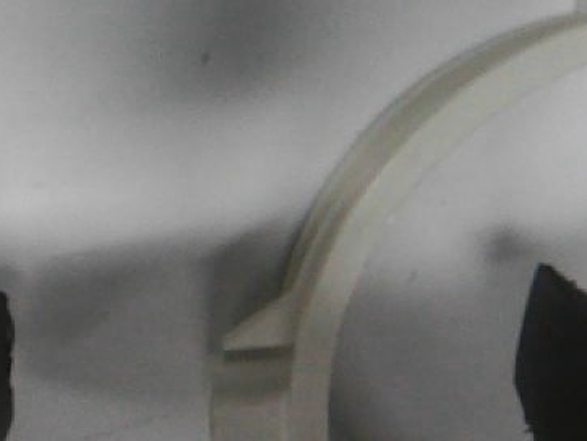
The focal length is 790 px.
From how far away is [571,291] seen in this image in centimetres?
10.5

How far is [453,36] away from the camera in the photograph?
0.452 feet

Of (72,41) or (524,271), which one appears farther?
(524,271)

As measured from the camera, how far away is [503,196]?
0.147 m

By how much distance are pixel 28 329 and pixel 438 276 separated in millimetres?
73

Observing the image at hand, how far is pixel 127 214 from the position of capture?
5.32 inches

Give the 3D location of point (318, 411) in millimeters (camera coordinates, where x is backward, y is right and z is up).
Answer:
(-129, 4, -30)

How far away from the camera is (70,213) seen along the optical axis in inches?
5.25

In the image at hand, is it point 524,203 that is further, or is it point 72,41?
point 524,203

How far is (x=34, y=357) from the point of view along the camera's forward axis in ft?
0.451

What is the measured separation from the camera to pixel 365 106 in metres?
0.138

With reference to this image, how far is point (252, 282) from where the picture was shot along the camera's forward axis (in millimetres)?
141

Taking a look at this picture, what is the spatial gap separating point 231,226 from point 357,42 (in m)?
0.039

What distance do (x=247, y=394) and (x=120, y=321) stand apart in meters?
0.026

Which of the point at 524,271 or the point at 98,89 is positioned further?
the point at 524,271

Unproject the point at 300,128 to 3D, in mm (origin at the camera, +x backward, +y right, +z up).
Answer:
(-137, 1, 16)

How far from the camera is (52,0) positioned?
12.5cm

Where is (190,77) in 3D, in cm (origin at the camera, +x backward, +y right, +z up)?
(-13.2, -1.7, 2.4)

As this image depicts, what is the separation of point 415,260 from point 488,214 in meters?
0.016

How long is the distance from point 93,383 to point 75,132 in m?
0.044

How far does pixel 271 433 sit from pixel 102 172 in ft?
0.167
